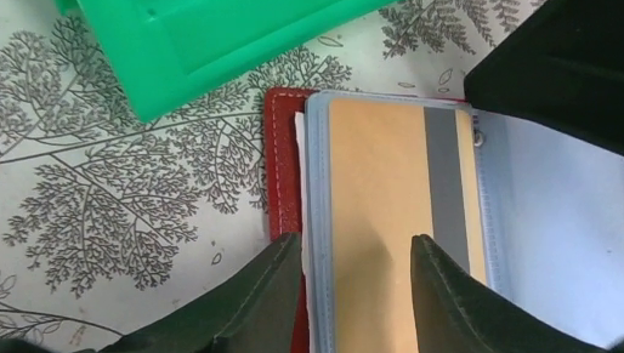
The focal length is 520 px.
<question>the depth at the spot at pixel [510, 94]? Give it in millimetres. Just the number.</question>
<answer>176</answer>
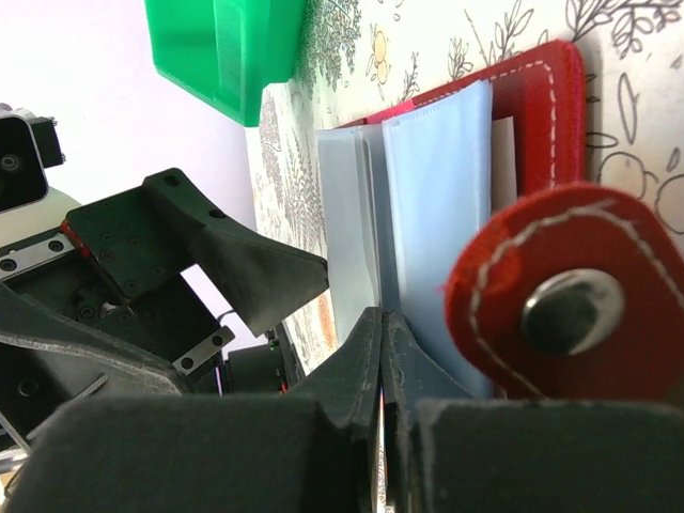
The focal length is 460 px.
<question>the depth at the spot at pixel [127, 323]? Give it in millimetres. Just the number.</question>
<answer>221</answer>
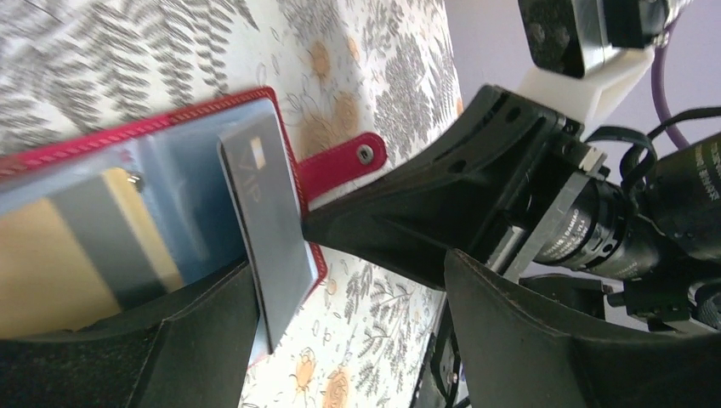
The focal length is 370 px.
<question>the depth at the spot at pixel [505, 297]? Give it in millimetres. Just the number.</question>
<answer>91</answer>
